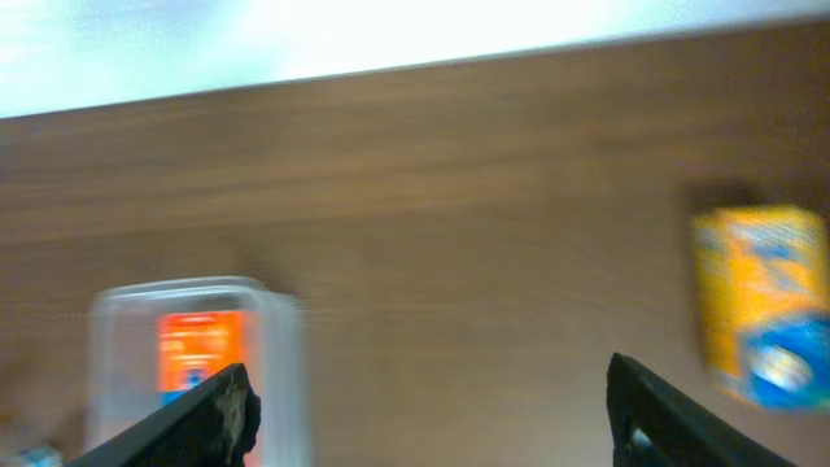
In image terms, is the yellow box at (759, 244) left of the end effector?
No.
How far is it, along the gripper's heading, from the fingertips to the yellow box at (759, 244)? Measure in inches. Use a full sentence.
Counting only the direction the gripper points, the yellow box at (759, 244) is ahead of the jaw tips by 8.5 in.
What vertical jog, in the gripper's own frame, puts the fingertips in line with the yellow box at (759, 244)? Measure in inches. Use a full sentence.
The up/down move of the end effector in its own frame that lines it up with the yellow box at (759, 244) is 2.7 in down.
